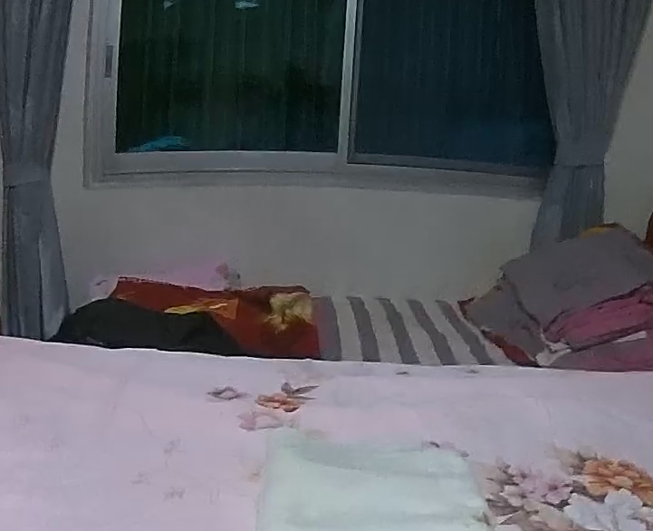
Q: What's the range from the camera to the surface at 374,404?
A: Roughly 78.3 centimeters.
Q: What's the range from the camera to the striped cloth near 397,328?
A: Roughly 198.7 centimeters.
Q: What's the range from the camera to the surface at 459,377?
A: Roughly 88.1 centimeters.
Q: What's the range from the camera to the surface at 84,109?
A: Roughly 219.9 centimeters.
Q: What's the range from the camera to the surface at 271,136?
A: Roughly 231.6 centimeters.
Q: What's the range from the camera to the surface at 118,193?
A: Roughly 225.6 centimeters.
